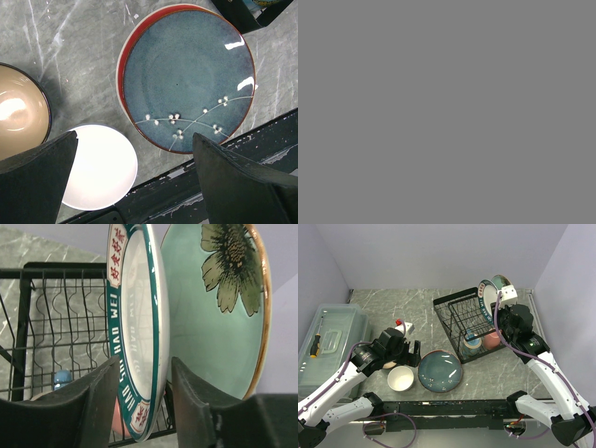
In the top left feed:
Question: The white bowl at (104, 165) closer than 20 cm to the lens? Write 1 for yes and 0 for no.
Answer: 0

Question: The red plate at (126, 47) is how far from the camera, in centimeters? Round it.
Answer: Approximately 28 cm.

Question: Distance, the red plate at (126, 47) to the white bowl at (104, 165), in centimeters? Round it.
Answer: 17 cm

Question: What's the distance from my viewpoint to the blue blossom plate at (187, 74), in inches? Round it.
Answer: Close to 13 in.

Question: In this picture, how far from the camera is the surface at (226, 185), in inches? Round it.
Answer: I'd say 4 in.

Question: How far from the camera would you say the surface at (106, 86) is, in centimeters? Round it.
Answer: About 31 cm from the camera.

